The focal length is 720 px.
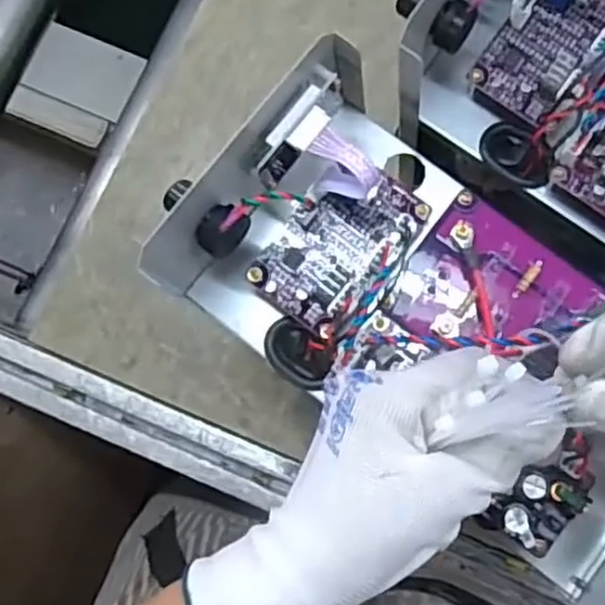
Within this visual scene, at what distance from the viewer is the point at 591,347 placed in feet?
0.88

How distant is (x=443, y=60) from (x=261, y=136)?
0.14 meters

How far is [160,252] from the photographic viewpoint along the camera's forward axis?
364mm

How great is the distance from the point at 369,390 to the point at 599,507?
20.2 cm

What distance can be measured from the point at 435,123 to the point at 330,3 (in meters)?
0.23

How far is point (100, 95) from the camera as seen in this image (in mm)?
844

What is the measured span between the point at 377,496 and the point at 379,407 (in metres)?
0.03

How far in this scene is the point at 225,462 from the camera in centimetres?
56.2

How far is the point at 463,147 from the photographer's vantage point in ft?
1.37

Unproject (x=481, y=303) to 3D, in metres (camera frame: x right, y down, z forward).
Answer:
(0.098, 0.001, 0.382)

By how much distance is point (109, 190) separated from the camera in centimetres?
59.5

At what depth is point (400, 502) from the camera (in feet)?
0.85

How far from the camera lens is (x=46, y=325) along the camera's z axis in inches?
22.85

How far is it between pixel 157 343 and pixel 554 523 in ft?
1.08

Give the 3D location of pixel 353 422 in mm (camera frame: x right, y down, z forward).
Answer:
(20, 44, 266)

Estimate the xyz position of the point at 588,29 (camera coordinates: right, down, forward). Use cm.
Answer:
(16.6, -15.8, 39.7)

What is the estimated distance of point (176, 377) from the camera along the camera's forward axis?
1.837ft
